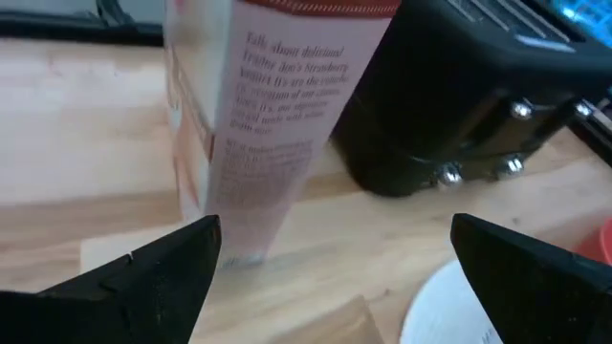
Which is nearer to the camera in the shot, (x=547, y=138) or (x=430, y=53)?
(x=430, y=53)

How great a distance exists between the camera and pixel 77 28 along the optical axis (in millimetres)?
321

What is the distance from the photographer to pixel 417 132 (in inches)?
9.93

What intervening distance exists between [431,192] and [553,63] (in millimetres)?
174

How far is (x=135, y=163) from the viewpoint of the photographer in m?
0.273

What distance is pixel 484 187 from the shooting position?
39.8 centimetres

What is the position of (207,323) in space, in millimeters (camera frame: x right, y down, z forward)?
(-73, 106, 221)

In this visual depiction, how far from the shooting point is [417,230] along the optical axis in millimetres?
328

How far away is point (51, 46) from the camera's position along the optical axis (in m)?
0.310

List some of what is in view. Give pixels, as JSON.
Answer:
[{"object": "box", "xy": [278, 106]}]

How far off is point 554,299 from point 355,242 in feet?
0.770

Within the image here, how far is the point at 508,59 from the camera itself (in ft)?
0.673

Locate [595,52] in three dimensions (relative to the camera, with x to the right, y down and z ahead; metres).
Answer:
(0.265, -0.114, 0.284)

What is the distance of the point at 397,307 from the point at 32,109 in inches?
14.23

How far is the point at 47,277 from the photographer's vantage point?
0.676 feet

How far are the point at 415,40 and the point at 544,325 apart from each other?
0.217 meters

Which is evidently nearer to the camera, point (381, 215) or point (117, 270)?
point (117, 270)

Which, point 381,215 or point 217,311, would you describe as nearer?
point 217,311
